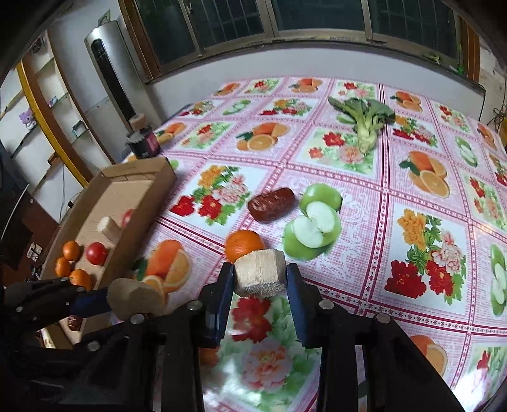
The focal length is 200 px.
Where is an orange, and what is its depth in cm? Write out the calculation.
Pixel: (241, 242)
Edge pixels: (225, 251), (259, 235)
Size in the image = √((259 − 225)² + (251 − 235)²) = 38 px
Real size ≈ 3.0 cm
Depth = focal length × real size ÷ size in the image = 200 × 3.0 ÷ 38 = 15.8 cm
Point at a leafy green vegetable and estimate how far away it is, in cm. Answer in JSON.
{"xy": [372, 115], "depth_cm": 24.5}
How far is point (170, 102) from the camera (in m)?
1.596
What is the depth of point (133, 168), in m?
0.264
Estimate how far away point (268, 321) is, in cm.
13.2
